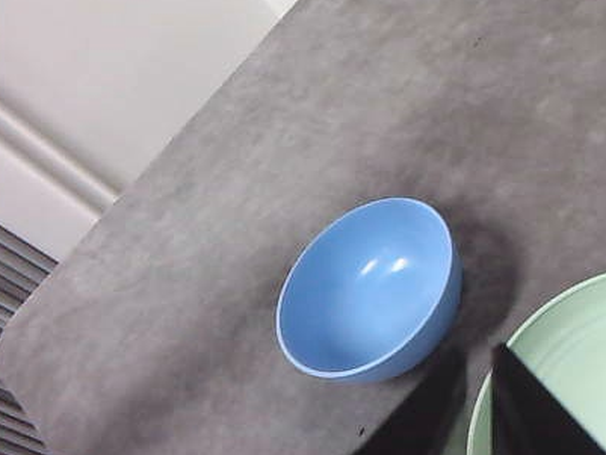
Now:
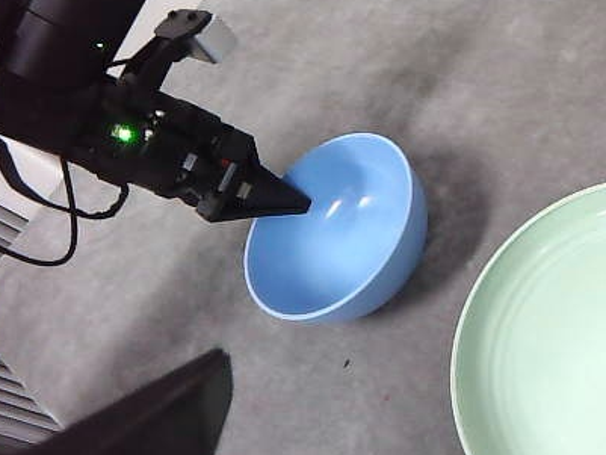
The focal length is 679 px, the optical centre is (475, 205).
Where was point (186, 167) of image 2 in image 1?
moved
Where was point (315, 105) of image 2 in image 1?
[346, 168]
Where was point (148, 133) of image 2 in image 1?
moved
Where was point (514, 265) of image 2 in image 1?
[535, 343]
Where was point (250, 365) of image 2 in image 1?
[265, 426]
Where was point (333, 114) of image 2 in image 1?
[363, 178]
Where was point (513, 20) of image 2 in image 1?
[543, 99]
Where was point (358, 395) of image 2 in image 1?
out of view
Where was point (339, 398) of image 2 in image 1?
out of view
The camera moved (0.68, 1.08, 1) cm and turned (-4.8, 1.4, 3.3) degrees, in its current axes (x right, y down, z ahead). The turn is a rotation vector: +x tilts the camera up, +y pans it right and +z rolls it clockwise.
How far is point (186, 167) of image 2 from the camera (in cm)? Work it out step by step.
Same point in image 1: it moved, so can't triangulate
Estimated depth: about 41.7 cm
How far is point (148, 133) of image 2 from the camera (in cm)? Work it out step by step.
Same point in image 1: it moved, so can't triangulate
Estimated depth: about 39.8 cm
